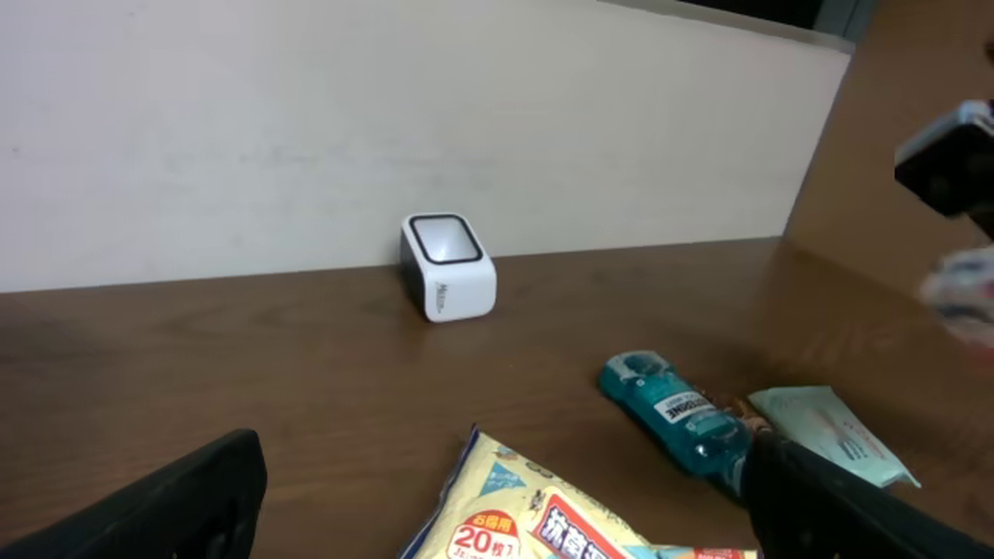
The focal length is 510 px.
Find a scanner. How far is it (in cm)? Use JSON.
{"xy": [448, 269], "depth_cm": 55.7}
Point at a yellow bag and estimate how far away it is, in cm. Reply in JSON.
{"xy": [521, 513], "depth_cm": 29.4}
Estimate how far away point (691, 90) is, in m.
0.783
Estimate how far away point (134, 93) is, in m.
0.483
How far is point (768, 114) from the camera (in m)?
0.881
